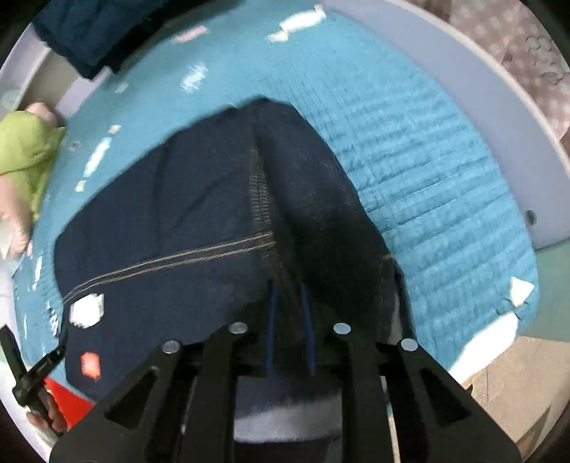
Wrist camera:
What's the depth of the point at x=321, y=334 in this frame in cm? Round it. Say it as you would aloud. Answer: eight centimetres
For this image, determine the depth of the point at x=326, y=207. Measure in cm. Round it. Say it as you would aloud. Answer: fifteen centimetres
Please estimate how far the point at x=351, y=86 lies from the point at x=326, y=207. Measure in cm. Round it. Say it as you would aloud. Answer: fifteen centimetres
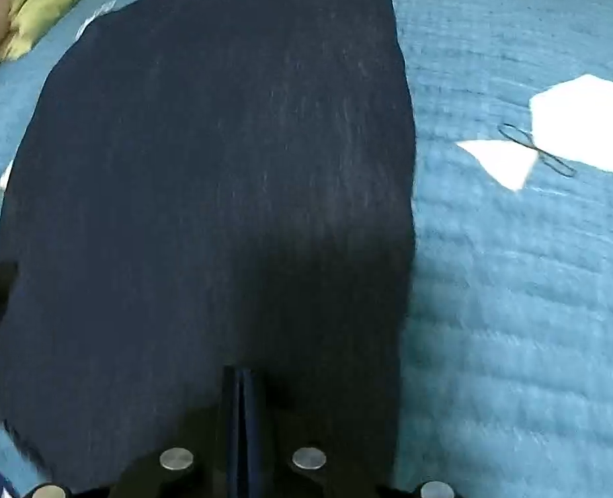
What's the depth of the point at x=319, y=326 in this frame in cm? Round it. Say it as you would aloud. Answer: thirteen centimetres
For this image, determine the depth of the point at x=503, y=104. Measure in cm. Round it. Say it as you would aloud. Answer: eighteen centimetres
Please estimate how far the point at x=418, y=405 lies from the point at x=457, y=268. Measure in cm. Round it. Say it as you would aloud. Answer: five centimetres
